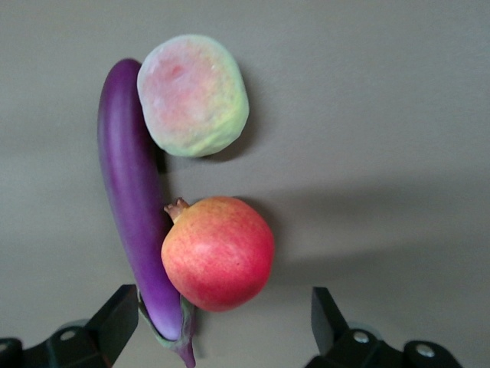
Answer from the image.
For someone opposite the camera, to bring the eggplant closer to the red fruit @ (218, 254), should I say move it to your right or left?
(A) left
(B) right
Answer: A
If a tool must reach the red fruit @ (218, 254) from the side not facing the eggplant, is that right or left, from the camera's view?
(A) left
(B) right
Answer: B
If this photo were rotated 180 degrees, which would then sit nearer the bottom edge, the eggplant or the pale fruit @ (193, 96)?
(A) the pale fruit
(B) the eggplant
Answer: A
